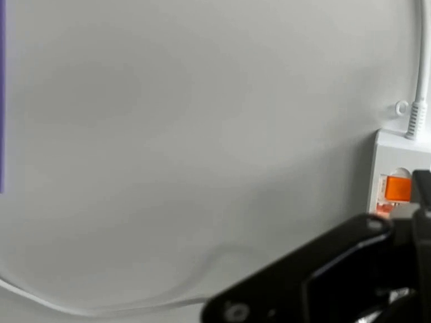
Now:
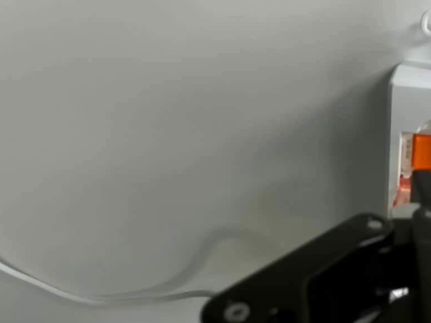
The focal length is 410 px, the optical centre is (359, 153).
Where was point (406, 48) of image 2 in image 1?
[383, 120]
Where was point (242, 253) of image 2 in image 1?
[241, 265]
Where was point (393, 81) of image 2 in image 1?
[377, 142]
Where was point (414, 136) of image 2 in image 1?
[388, 177]
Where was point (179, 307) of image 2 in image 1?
[172, 317]
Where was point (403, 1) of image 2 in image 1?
[383, 92]
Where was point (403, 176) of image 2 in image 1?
[378, 203]
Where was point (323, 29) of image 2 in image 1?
[329, 104]
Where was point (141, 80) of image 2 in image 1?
[184, 127]
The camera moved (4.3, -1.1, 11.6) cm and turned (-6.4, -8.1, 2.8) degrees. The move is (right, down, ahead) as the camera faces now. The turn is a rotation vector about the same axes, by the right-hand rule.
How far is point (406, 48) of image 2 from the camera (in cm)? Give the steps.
Match in image 1: (383, 120)
Lens distortion: small
Without the rotation = (383, 120) rotated by (6.4, 8.1, -2.8) degrees = (440, 70)
Parallax in x = 440 - 406 = 34 px
Pixels from centre = 440 - 359 = 81 px
Depth = (focal length · move right - pixels from centre · move ahead) / parallax = (410 · 4.3 - 81 · 11.6) / 34 = (1763 - 939.6) / 34 = 823.4 / 34 = 24.2 cm
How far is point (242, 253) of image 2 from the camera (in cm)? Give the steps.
Match in image 1: (241, 265)
Lens distortion: small
Without the rotation = (241, 265) rotated by (6.4, 8.1, -2.8) degrees = (308, 218)
Parallax in x = 308 - 242 = 66 px
Pixels from centre = 308 - 359 = -51 px
Depth = (focal length · move right - pixels from centre · move ahead) / parallax = (410 · 4.3 - (-51) · 11.6) / 66 = (1763 - (-591.6)) / 66 = 2354.6 / 66 = 35.7 cm
